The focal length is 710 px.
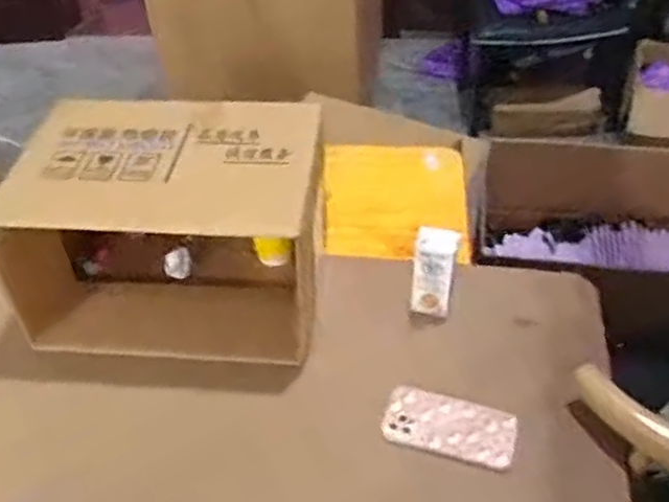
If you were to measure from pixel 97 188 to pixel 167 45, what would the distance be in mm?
1335

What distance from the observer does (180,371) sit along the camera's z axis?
0.973 metres

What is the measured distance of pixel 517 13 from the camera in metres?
2.005

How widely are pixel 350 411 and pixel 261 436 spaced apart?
0.148 metres

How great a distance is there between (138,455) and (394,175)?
2.045 feet

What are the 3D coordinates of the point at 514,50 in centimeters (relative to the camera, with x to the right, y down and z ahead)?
(53.0, -58.9, 209.4)

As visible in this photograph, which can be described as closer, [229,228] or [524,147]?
[229,228]

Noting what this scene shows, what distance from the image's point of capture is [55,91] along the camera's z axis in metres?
2.464

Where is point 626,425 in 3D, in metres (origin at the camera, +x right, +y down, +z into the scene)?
(0.336, 0.201, 0.823)

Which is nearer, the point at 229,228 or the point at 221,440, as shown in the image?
the point at 229,228

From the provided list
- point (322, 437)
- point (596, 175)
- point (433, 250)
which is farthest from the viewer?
point (596, 175)

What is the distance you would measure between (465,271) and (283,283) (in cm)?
26.4

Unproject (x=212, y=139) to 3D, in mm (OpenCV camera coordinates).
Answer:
(-159, -145, 917)

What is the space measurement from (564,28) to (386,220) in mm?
1169

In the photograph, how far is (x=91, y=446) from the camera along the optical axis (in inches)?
42.06

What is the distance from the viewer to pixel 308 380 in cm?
110.2

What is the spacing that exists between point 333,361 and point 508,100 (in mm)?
1353

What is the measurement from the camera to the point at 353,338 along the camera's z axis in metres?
1.079

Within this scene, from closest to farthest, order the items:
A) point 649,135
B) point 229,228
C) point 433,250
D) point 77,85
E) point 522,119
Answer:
point 229,228, point 433,250, point 649,135, point 522,119, point 77,85

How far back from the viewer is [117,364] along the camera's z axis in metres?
0.966

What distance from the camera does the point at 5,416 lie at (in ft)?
3.368

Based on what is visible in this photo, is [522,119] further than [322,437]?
Yes

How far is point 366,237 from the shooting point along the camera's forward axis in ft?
3.741
